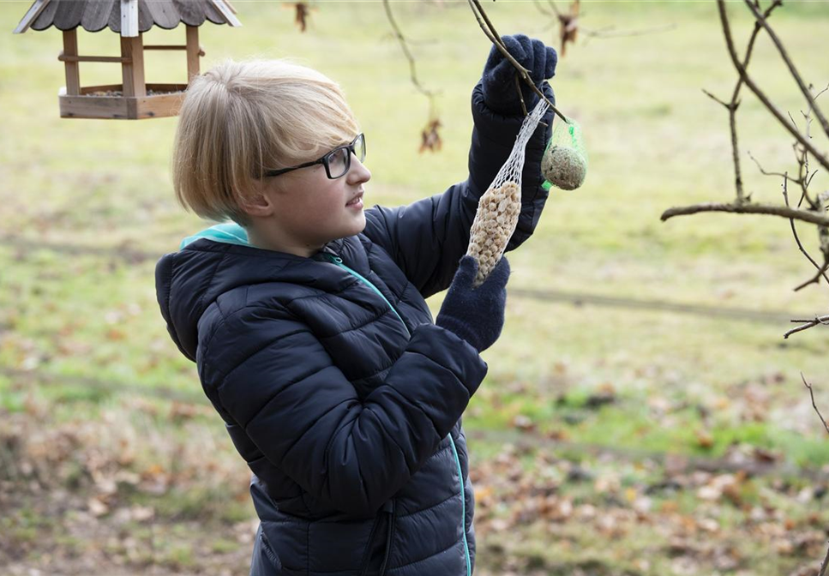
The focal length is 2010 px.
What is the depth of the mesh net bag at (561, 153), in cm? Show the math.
Endpoints: (573, 120), (559, 188)
Real span ≈ 10.0 cm
Span in the image = √((573 − 559)² + (188 − 120)²) = 69 px
Distance = focal length × real span / span in the image = 2010 × 10.0 / 69 = 291.3 cm
